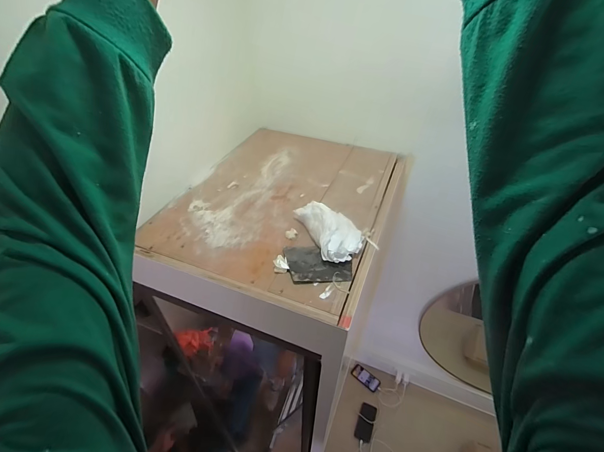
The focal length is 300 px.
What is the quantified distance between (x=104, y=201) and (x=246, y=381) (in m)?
2.043

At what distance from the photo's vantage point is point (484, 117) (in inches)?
8.02

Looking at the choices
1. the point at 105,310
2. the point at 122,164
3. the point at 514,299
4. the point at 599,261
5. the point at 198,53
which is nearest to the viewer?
the point at 599,261

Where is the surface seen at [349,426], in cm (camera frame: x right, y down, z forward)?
(25.1, 104.7, 156.7)

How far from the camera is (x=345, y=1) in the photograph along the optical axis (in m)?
0.798

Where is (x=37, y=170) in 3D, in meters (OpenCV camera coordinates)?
(-0.178, -0.037, 0.202)

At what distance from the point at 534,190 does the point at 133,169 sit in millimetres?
298

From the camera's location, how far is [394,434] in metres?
1.524

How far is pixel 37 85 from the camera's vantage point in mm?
198

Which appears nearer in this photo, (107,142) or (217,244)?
(107,142)

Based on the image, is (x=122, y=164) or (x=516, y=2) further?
(x=122, y=164)

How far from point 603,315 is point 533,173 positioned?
0.289 feet

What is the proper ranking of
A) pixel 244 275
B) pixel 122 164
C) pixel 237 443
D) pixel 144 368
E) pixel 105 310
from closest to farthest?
pixel 105 310 < pixel 122 164 < pixel 244 275 < pixel 144 368 < pixel 237 443

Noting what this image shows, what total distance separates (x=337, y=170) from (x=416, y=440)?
1436 millimetres

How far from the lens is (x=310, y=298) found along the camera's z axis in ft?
1.792

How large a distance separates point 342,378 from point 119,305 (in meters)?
1.701

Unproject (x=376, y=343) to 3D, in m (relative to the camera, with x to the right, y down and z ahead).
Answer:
(0.429, 0.676, 1.728)

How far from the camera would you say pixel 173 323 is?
1837mm

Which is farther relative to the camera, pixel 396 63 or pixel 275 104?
pixel 275 104

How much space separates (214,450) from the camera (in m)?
1.788

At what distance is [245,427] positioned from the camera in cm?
190.8

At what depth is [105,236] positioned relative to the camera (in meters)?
0.230

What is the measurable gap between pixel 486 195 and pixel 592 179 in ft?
0.181
